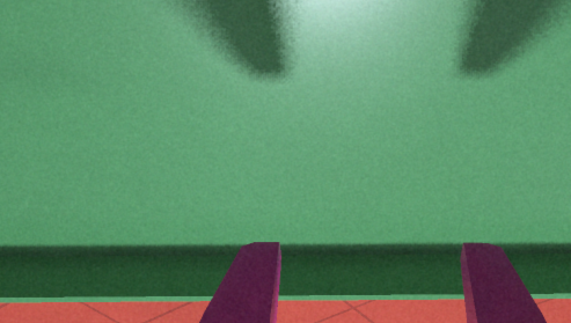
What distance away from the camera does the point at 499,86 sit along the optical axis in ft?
0.455

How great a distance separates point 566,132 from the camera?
147 mm

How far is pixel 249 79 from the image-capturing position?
0.141 meters

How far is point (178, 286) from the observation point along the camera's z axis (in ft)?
0.585

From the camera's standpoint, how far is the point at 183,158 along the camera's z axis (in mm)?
158

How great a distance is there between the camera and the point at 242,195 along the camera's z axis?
0.167 metres
